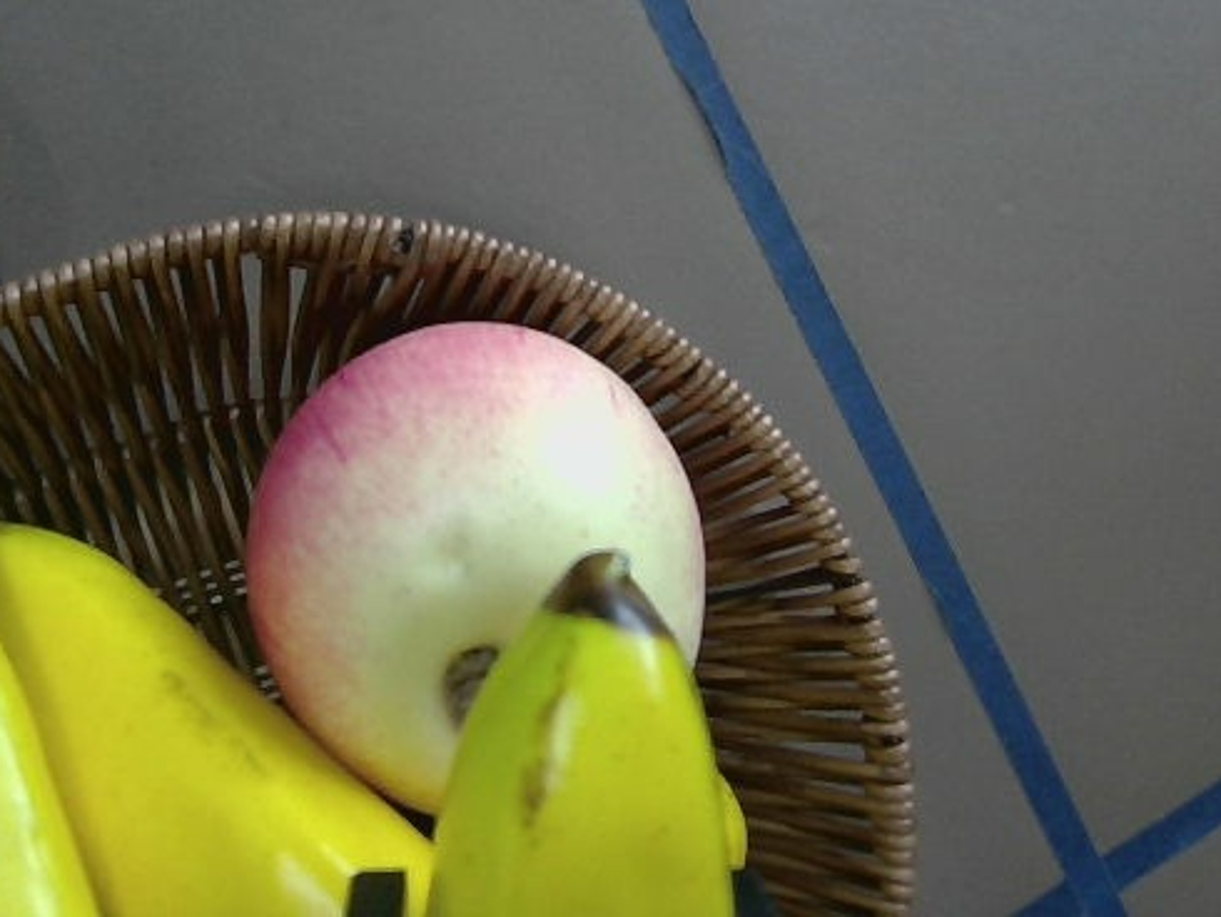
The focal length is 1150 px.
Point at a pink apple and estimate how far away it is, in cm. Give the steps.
Position in the image: (472, 457)
Edge pixels: (267, 659), (658, 429)
Size in pixels = sqrt((658 - 267)^2 + (659 - 429)^2) = 454 px
True size ≈ 7.4 cm
Distance = focal length * true size / size in pixels = 1150 * 7.4 / 454 = 18.7 cm
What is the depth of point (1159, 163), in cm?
28.5
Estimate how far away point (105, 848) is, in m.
0.17
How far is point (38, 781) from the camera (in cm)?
15.6
